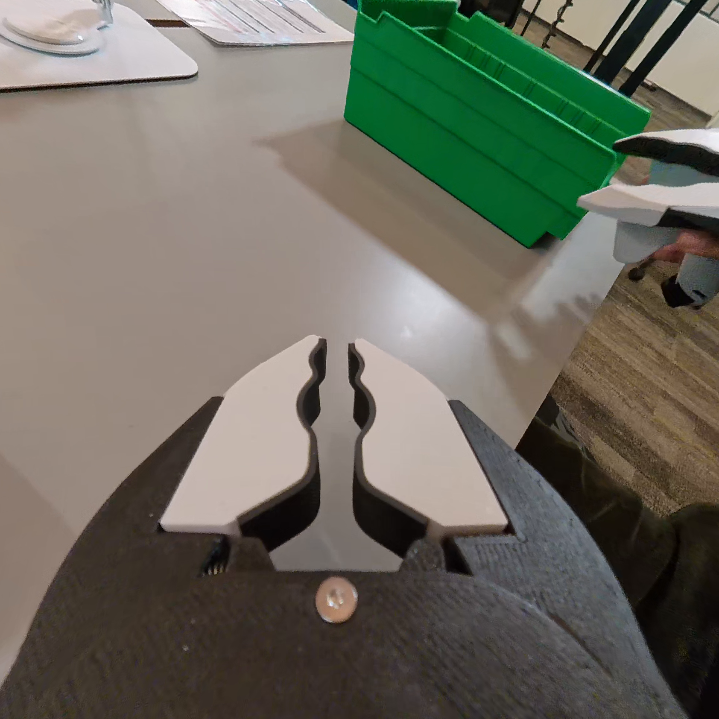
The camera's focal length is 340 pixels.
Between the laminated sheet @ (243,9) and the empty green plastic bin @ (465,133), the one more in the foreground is the empty green plastic bin.
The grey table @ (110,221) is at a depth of 229 millimeters.
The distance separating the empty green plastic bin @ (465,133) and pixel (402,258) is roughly 144 millimeters.
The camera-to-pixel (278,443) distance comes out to 80 millimeters.
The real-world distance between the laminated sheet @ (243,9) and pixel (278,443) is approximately 703 millimeters.
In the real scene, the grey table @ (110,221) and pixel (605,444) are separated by 1495 millimeters, point to point.
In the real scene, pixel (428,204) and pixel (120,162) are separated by 278 millimeters, point to point.
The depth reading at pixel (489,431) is 86 millimeters.
